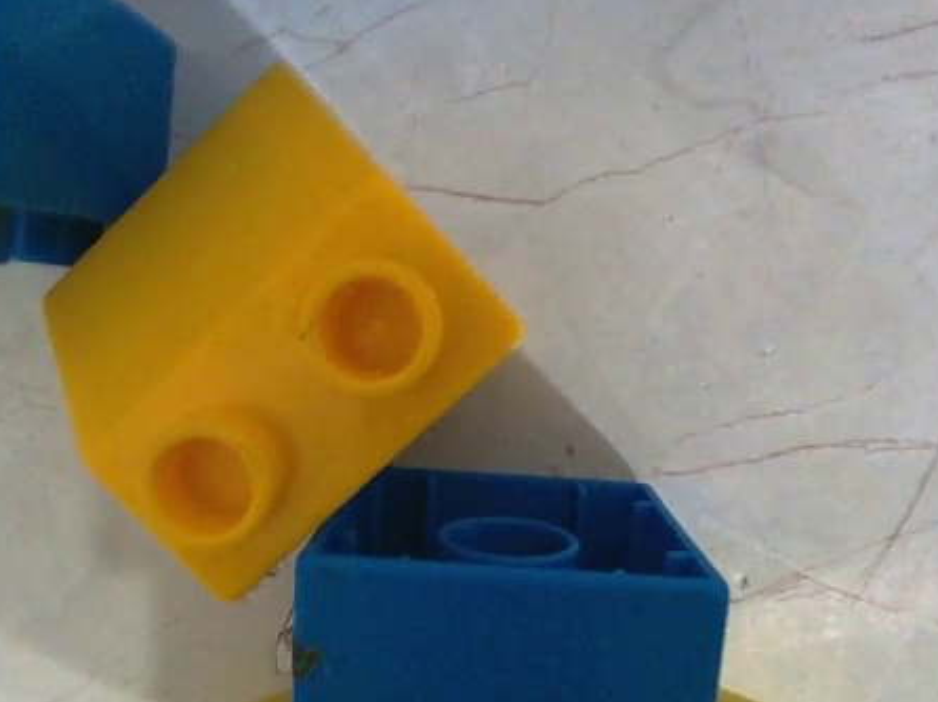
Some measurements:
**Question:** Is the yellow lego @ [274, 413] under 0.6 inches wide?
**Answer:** no

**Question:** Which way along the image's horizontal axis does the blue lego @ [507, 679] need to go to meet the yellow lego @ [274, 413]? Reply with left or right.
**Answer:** left

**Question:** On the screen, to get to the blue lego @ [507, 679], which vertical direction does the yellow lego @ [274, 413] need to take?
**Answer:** down

